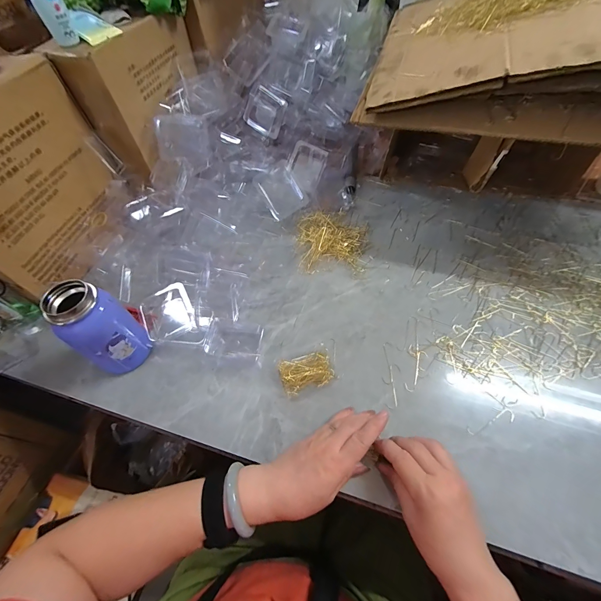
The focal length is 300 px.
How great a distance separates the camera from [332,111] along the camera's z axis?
69.6cm

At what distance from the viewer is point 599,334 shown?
1.432ft

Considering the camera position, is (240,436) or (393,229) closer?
(240,436)

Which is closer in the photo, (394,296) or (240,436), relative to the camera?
(240,436)

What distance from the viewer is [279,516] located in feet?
0.993

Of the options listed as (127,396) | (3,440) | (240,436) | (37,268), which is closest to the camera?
(240,436)

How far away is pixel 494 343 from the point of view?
0.434 metres

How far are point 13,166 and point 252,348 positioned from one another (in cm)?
42.7

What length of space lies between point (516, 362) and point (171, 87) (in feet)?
2.573

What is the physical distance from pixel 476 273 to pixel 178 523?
534mm

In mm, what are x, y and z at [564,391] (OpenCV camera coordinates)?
(339, 117, 392)

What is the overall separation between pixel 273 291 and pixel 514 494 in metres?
0.403

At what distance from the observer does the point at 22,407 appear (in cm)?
58.2

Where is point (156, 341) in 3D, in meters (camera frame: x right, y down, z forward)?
(-0.220, 0.062, 0.465)

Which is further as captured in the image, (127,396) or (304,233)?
(304,233)

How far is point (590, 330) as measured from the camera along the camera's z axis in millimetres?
441

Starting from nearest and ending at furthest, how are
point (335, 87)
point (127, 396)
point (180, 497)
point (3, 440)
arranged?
point (180, 497)
point (127, 396)
point (3, 440)
point (335, 87)

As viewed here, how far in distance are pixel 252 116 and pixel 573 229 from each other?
670 mm

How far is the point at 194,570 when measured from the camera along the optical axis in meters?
0.442

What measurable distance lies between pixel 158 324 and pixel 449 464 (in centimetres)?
43.0

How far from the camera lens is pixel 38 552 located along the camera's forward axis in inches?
10.32

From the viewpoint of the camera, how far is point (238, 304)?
1.611 ft

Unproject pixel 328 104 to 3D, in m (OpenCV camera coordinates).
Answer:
(0.064, -0.443, 0.690)
